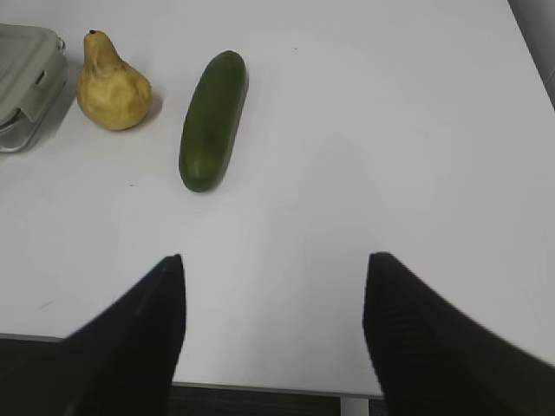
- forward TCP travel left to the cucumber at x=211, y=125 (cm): 30
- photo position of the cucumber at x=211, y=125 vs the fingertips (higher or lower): higher
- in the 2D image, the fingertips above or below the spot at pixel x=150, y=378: above
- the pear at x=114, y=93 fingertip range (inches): 13
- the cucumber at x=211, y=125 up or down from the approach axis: down
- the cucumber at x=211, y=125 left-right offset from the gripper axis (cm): 6 to the left
